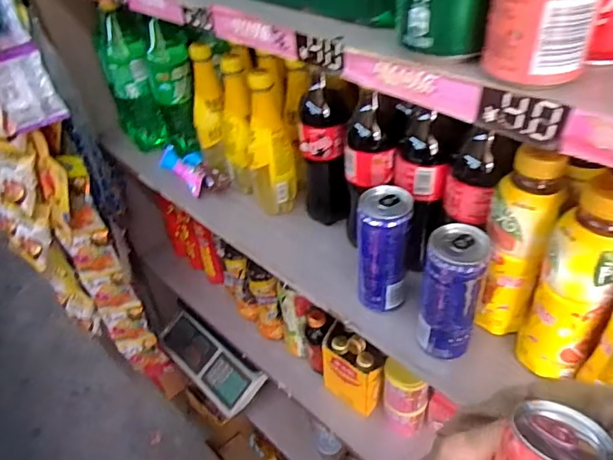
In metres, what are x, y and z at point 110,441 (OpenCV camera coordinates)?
(-0.640, 0.691, 1.566)

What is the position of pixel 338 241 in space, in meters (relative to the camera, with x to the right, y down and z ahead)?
(0.048, 0.018, 0.705)

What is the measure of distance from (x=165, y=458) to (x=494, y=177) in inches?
56.48

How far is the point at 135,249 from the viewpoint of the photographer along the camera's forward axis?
1.11m

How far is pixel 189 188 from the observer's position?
0.75 meters

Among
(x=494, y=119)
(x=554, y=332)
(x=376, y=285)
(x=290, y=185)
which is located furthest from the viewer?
(x=290, y=185)

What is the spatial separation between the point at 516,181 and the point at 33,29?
2.355 ft

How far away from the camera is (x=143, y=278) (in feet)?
3.87

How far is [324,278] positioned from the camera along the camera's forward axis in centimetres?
70.1

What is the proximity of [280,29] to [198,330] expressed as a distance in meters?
0.97

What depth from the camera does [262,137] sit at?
0.63m

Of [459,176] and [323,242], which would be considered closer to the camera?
[459,176]

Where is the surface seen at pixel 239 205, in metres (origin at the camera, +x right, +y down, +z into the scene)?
(-0.101, -0.038, 0.730)

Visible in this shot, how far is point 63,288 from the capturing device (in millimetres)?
1126

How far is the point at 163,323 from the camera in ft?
4.16

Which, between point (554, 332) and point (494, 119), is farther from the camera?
point (554, 332)

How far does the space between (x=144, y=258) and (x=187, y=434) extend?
2.330 feet

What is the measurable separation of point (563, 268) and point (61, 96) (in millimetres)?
756

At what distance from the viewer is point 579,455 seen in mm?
255

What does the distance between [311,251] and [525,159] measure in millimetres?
353

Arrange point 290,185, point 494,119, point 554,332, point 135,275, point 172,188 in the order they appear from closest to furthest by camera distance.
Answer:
point 494,119 < point 554,332 < point 290,185 < point 172,188 < point 135,275

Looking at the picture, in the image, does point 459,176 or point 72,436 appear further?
point 72,436

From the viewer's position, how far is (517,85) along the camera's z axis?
0.28 m
